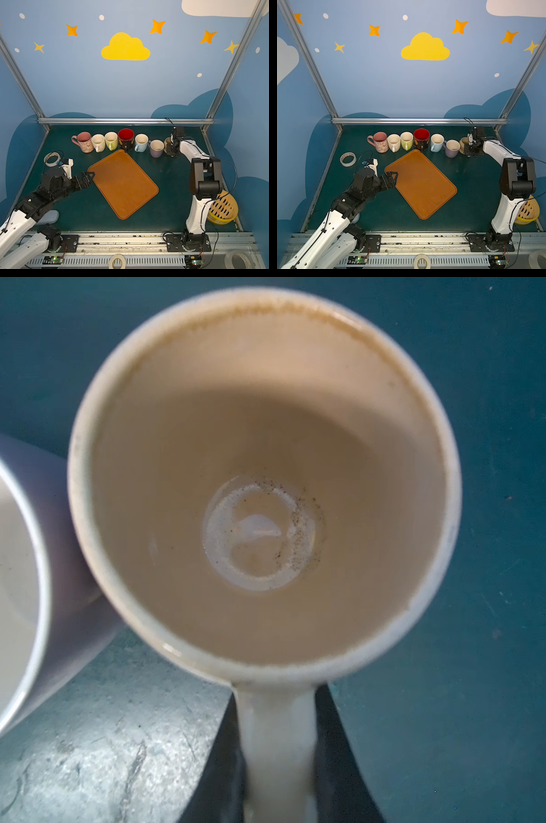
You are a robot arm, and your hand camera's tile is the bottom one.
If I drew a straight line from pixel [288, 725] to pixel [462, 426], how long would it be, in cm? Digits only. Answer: 16.4
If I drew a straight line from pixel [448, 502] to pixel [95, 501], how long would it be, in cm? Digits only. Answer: 7.4
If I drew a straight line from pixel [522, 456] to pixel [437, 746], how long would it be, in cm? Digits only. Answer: 14.8
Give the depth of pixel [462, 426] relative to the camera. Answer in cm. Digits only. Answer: 16.1
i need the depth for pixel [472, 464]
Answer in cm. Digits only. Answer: 16.3
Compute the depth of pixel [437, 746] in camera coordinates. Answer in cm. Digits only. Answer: 17.0
